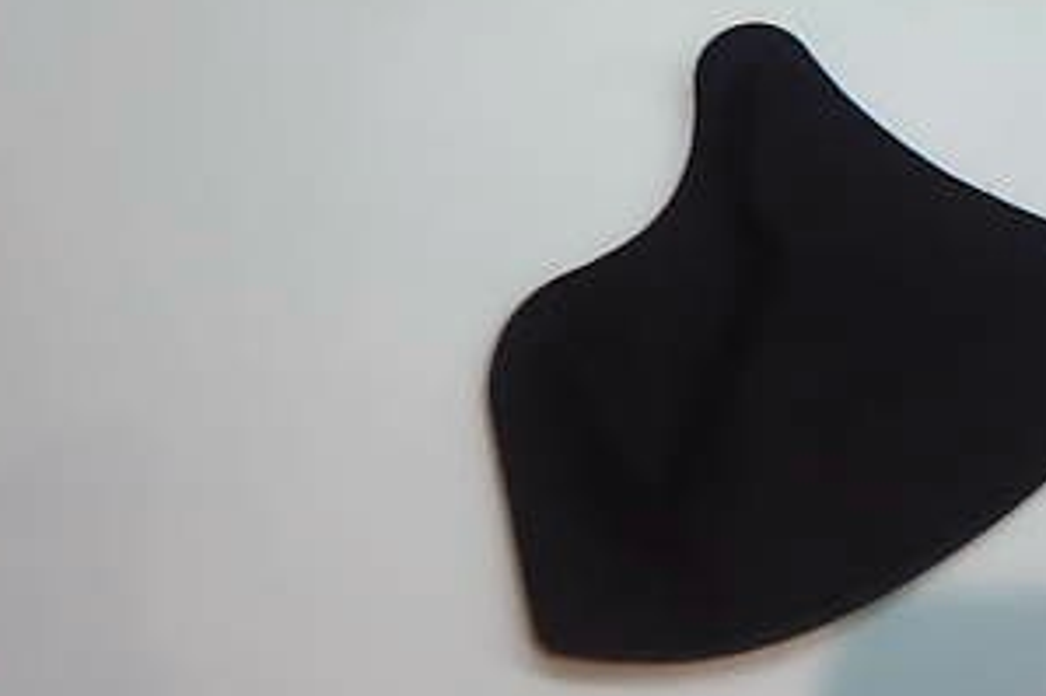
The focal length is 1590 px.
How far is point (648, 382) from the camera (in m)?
0.30
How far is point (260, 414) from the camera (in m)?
0.32
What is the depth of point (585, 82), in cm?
34.1
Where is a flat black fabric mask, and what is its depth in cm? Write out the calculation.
Position in the image: (802, 358)
Endpoints: (596, 664), (947, 175)
Size in the image = √((947 − 596)² + (664 − 175)²) = 602 px
Actual size ≈ 11.5 cm
Distance from the camera = focal length × actual size ÷ size in the image = 1590 × 11.5 ÷ 602 = 30.4 cm
